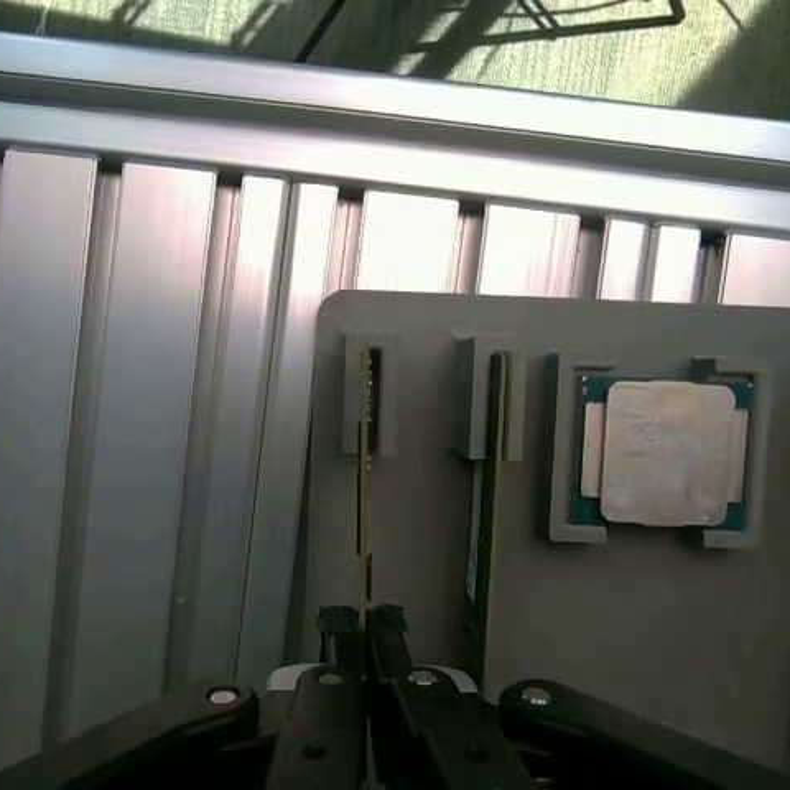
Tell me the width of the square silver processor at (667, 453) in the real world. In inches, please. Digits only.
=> 1.5
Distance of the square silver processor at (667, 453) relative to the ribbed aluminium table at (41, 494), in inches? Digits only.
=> 7.8
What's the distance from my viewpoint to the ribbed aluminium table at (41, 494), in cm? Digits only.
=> 21.6
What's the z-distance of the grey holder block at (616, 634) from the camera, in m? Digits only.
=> 0.208
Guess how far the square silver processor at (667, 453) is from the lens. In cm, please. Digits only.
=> 19.3
